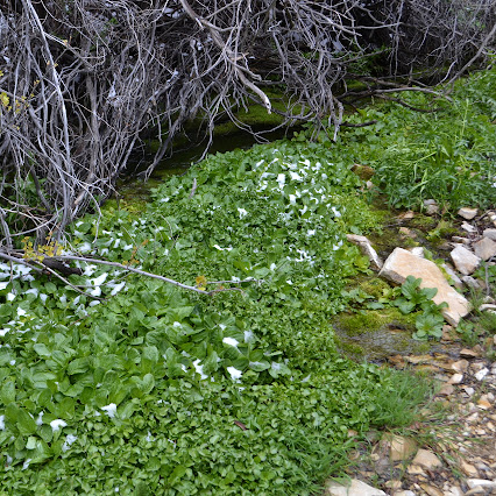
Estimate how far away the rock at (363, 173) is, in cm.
455.9
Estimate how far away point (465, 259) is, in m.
3.582
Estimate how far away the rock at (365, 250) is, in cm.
375.2
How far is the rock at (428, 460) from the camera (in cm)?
246.5
